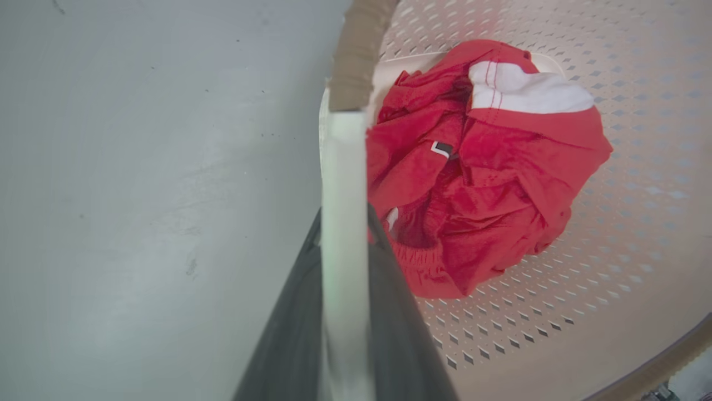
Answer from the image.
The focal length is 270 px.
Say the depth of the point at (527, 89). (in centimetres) The camera is 19.3 cm from the point at (527, 89).
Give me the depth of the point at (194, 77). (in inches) It's roughly 9.4 in from the lens.
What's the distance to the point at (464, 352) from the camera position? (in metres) It's roughly 0.204 m from the lens.
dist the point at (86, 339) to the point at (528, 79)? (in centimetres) About 46.5 cm apart.
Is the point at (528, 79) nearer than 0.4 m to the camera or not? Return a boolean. True
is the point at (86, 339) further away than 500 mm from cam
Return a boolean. False
